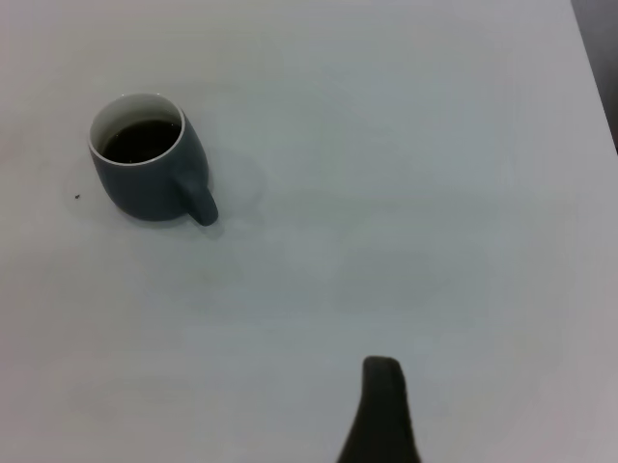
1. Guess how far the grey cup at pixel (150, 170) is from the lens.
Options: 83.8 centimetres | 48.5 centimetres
48.5 centimetres
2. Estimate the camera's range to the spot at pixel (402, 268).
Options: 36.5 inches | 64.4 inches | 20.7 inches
20.7 inches
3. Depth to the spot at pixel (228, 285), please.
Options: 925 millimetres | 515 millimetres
515 millimetres
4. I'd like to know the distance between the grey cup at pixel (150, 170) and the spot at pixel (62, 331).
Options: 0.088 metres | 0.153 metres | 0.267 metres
0.153 metres
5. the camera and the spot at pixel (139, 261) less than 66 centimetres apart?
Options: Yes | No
Yes
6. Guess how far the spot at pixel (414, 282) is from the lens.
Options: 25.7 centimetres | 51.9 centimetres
51.9 centimetres
